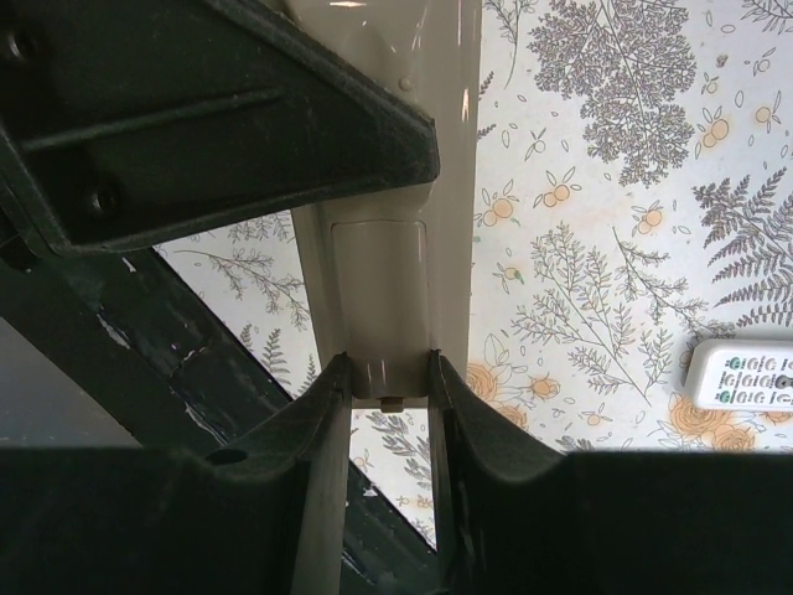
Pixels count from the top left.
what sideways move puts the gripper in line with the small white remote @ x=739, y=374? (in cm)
right 22.5 cm
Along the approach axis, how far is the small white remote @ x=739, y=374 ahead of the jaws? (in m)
0.086 m
